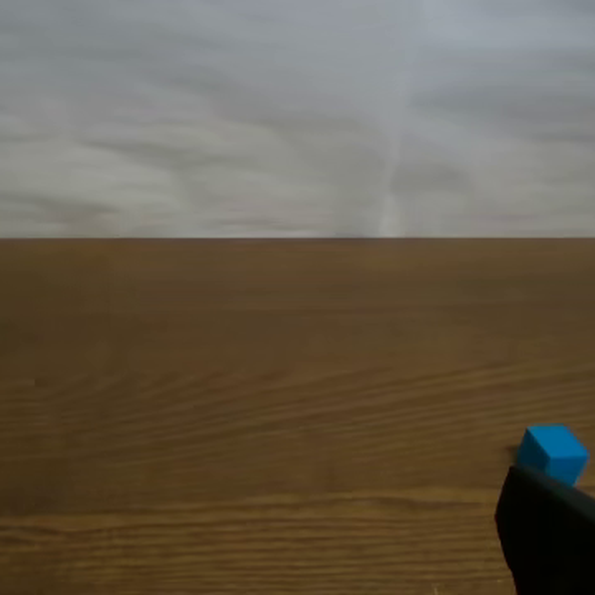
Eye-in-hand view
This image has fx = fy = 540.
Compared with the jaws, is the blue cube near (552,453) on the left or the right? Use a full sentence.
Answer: Measured against the claw, the blue cube near (552,453) lies right.
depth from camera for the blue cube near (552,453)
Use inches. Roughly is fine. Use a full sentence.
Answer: The distance from the camera to the blue cube near (552,453) comes out to 13 inches.
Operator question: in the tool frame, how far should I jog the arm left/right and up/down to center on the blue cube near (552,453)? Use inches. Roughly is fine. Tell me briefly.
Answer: It's 7 inches to the right and 6 inches down.
